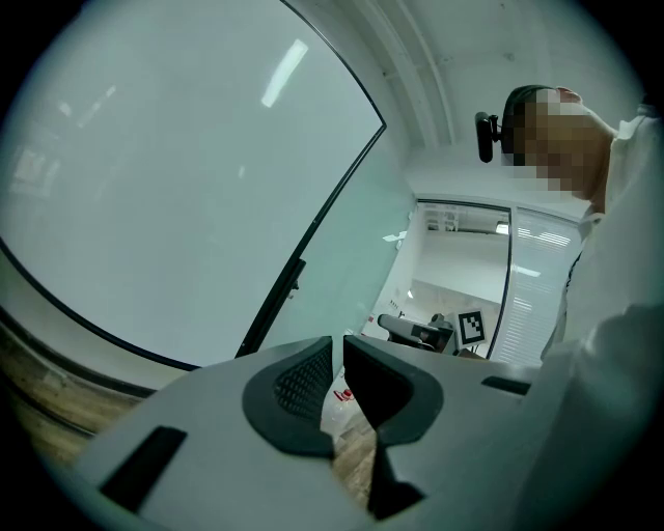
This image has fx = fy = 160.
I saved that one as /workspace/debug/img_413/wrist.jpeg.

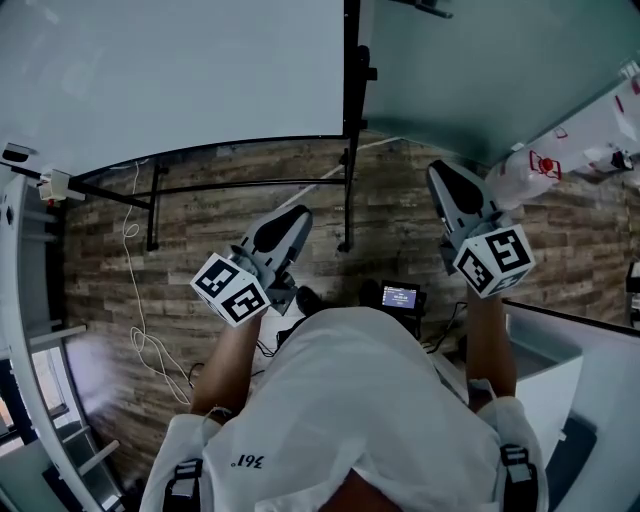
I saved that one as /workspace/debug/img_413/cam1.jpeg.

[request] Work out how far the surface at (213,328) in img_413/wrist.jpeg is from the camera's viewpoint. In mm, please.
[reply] 260
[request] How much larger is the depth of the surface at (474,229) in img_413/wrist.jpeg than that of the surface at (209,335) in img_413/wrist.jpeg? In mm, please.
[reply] 1976
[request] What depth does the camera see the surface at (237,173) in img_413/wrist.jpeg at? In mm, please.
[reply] 231
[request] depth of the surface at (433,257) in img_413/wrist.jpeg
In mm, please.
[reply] 2585
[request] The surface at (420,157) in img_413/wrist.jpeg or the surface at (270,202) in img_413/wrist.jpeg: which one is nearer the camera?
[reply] surface at (270,202) in img_413/wrist.jpeg
